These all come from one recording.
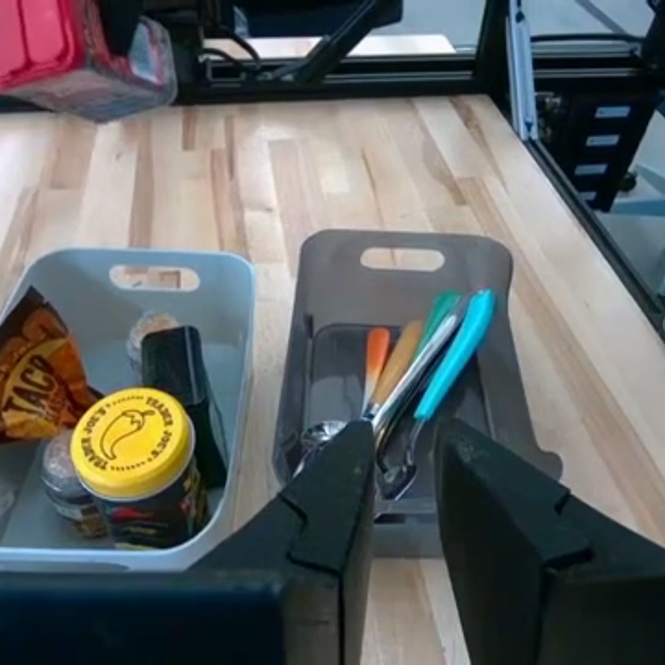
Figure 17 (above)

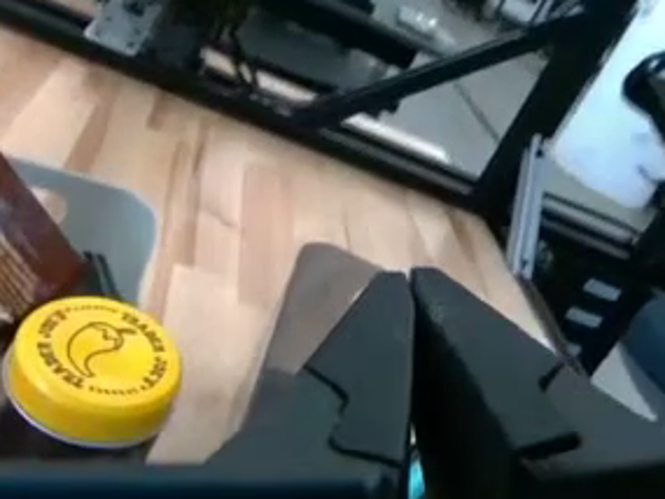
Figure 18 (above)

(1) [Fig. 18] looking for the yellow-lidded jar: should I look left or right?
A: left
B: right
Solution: A
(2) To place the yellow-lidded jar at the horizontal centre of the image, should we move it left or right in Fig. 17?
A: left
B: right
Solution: B
